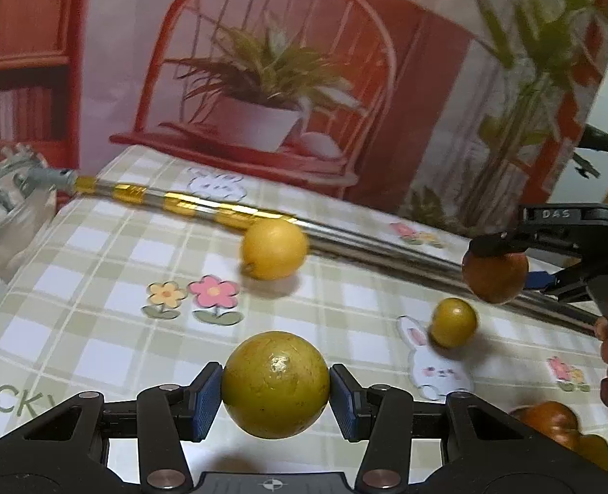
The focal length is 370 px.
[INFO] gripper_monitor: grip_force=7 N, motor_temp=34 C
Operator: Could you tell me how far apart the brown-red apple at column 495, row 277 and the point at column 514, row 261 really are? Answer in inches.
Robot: I get 0.9 inches.
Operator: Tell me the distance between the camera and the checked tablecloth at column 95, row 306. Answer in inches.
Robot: About 9.1 inches.
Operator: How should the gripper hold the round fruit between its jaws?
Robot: Hold it with gentle, even pressure so the skin doesn't bruise and the fruit doesn't slip out.
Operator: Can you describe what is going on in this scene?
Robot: A black gripper is holding a round yellow-green fruit above a checked cloth printed with flowers and rabbits. Other round fruits lie around it, and a second gripper on the right is holding a reddish-brown one. A shiny metal pole runs across the cloth, in front of a backdrop showing a red chair and a potted plant.
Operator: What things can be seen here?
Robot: There are several round fruits, two black grippers, a checked cloth, a metal pole with yellow bands, and a printed backdrop with a chair and plants.
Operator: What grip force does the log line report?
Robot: The log line reports a grip force of 7 N.
